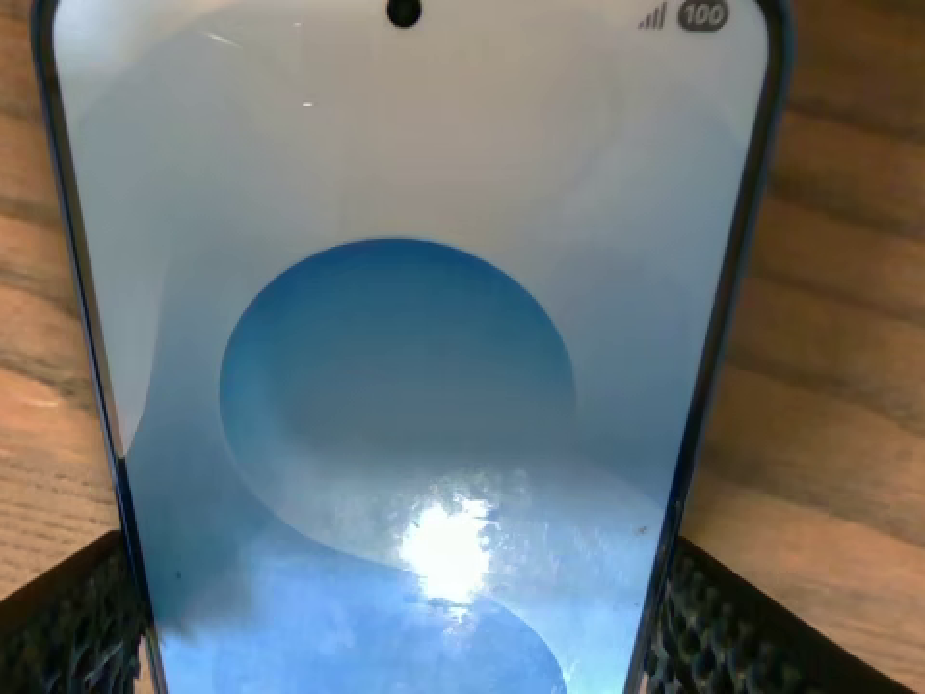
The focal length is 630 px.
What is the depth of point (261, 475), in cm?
8.2
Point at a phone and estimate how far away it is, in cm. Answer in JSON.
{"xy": [411, 195], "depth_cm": 6.9}
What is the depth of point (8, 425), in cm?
9.0
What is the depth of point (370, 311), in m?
0.074
